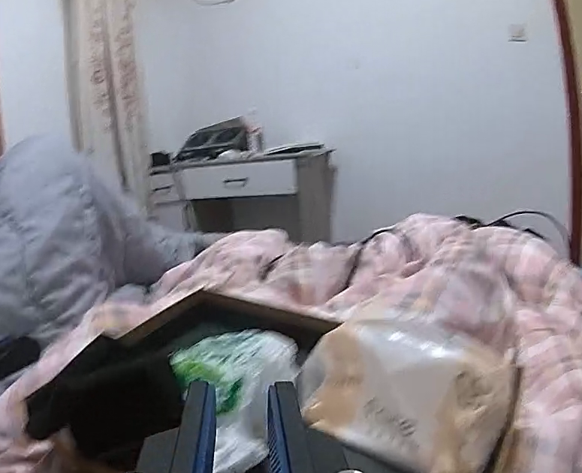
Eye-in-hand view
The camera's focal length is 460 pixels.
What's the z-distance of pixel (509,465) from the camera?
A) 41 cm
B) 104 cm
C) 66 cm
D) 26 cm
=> D
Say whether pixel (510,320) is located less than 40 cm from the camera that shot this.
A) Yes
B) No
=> B
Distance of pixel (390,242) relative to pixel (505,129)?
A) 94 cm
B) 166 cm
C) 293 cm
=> B
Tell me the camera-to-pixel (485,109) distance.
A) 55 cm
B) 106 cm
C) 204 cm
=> C
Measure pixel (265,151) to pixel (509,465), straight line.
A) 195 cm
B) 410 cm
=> A
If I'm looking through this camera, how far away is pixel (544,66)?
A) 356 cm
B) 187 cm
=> B
